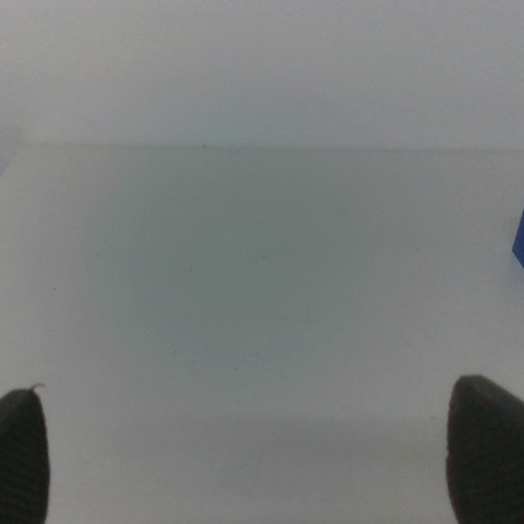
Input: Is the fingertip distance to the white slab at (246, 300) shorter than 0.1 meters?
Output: No.
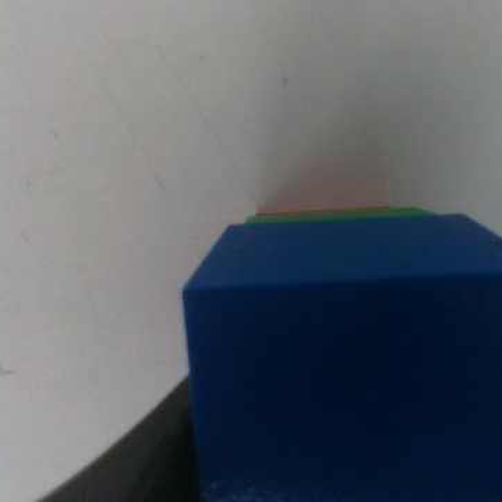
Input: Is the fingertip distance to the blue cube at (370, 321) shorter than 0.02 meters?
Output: No.
